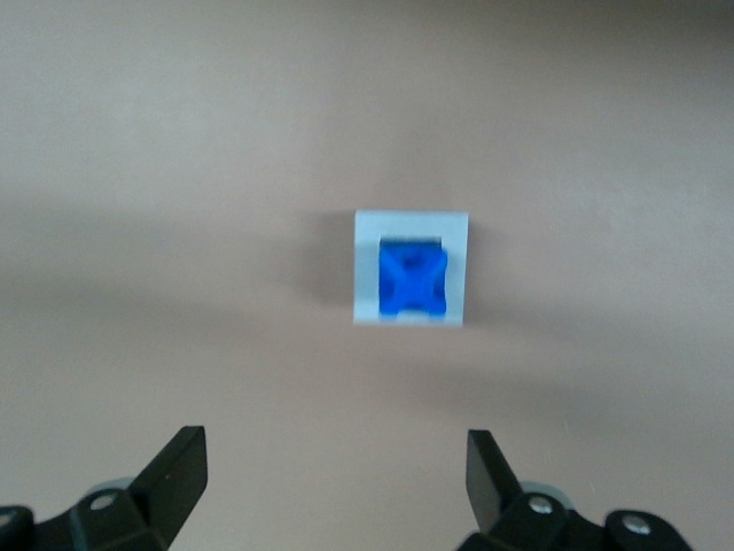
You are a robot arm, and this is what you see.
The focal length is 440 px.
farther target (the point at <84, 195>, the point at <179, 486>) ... the point at <84, 195>
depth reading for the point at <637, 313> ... 17.3 inches
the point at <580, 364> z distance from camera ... 17.7 inches
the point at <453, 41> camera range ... 16.0 inches
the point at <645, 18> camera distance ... 15.7 inches
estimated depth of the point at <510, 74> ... 16.1 inches
